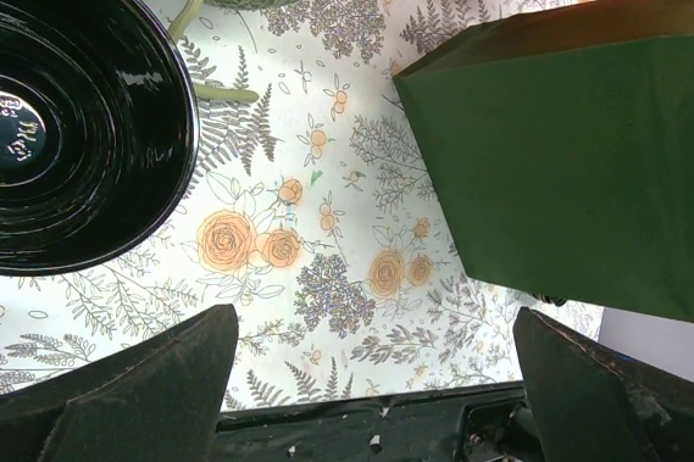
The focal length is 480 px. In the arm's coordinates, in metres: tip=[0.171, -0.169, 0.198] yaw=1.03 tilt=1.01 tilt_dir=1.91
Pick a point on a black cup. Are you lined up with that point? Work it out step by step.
Black cup: pixel (99, 116)
Going straight down, the gripper lands at: (154, 255)
Gap right in the image ≈ -0.039 m
Gap up in the image ≈ 0.069 m
Image right, in the arm's axes = (cos(yaw), sin(yaw)) = (cos(1.03), sin(1.03)) = (0.515, 0.857)
Image up, in the arm's axes = (-sin(yaw), cos(yaw)) = (-0.857, 0.515)
Move = gap right · image right + gap up · image up = -0.039 · (0.515, 0.857) + 0.069 · (-0.857, 0.515) = (-0.079, 0.002) m
Target = tip + move = (0.171, -0.169) + (-0.079, 0.002) = (0.092, -0.167) m
Length of the move = √((-0.079)² + 0.002²) = 0.079 m
Lined up (within 0.02 m)? 0.079 ≥ 0.02, so no
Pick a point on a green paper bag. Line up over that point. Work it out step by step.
Green paper bag: pixel (600, 135)
Going straight down, the gripper lands at: (154, 255)
Gap right in the image ≈ 0.192 m
Gap up in the image ≈ 0.069 m
Image right, in the arm's axes = (cos(yaw), sin(yaw)) = (cos(1.03), sin(1.03)) = (0.515, 0.857)
Image up, in the arm's axes = (-sin(yaw), cos(yaw)) = (-0.857, 0.515)
Move = gap right · image right + gap up · image up = 0.192 · (0.515, 0.857) + 0.069 · (-0.857, 0.515) = (0.040, 0.200) m
Target = tip + move = (0.171, -0.169) + (0.040, 0.200) = (0.211, 0.031) m
Length of the move = √(0.040² + 0.200²) = 0.204 m
Lined up before moving (within 0.02 m)? 0.204 ≥ 0.02, so no
